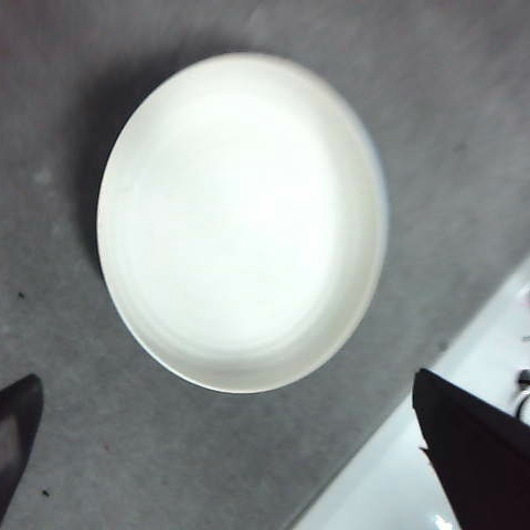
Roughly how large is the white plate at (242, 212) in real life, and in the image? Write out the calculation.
Real span ≈ 21.2 cm
Edges: (209, 387), (275, 57)
Span in the image = √((275 - 209)² + (387 - 57)²) = 337 px
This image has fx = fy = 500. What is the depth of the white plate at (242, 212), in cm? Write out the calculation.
Depth = focal length × real span / span in the image = 500 × 21.2 / 337 = 31.5 cm
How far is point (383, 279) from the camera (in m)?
0.40
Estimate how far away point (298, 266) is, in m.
0.36
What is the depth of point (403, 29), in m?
0.39
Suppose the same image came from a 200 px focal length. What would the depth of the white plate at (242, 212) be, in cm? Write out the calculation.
Depth = focal length × real span / span in the image = 200 × 21.2 / 337 = 12.6 cm
